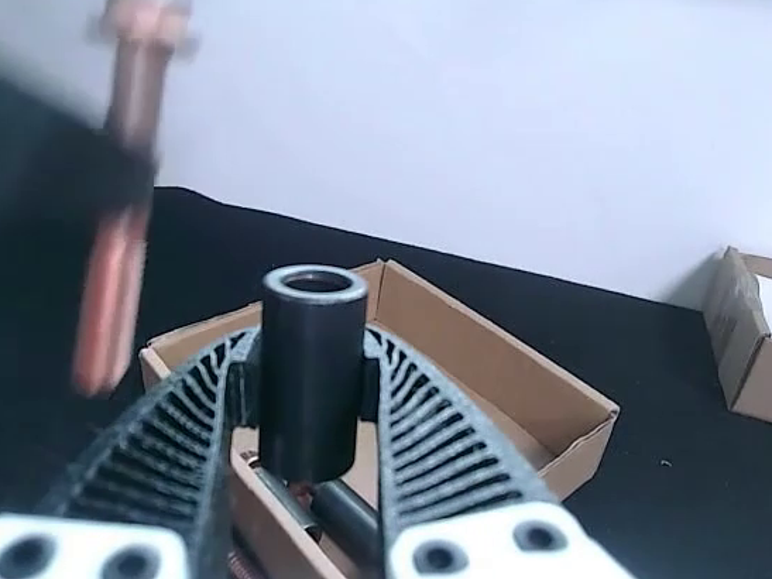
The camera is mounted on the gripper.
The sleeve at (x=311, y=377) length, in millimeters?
42 millimeters
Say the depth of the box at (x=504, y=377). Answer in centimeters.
33.5 centimeters
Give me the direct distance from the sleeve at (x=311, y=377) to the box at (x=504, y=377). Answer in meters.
0.242 meters
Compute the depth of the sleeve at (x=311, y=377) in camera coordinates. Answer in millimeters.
118 millimeters
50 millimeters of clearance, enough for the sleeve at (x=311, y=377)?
yes
